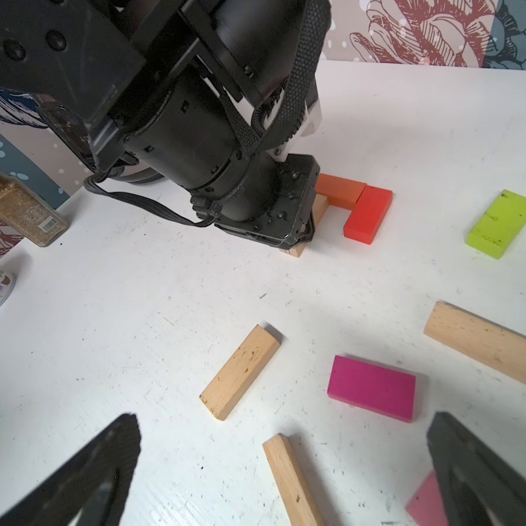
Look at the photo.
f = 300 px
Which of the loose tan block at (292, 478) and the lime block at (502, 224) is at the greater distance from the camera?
Farther: the lime block

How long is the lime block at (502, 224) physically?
Somewhere around 64mm.

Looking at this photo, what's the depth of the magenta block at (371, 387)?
I'd estimate 219mm.

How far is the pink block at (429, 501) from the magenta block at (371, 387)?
About 67mm, straight-line.

